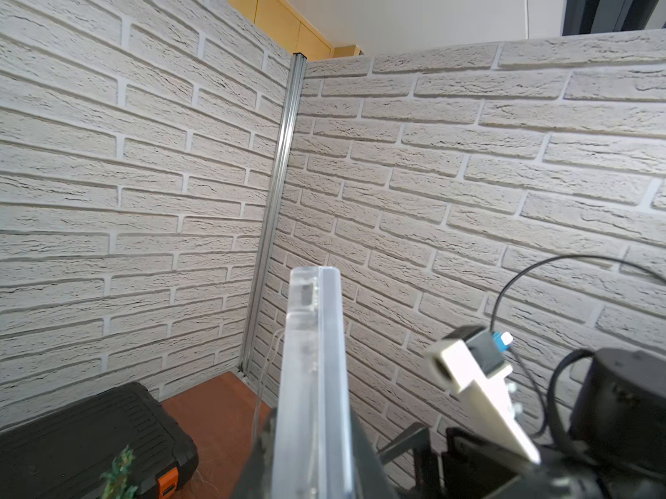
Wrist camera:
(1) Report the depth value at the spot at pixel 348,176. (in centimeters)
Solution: About 73.3 centimeters
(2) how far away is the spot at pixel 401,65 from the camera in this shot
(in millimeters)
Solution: About 647 millimeters
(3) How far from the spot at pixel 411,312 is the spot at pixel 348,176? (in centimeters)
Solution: About 35.0 centimeters
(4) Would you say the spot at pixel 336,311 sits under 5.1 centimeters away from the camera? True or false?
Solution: False
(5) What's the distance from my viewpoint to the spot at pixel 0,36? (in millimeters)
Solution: About 374 millimeters
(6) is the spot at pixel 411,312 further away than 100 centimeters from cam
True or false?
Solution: False
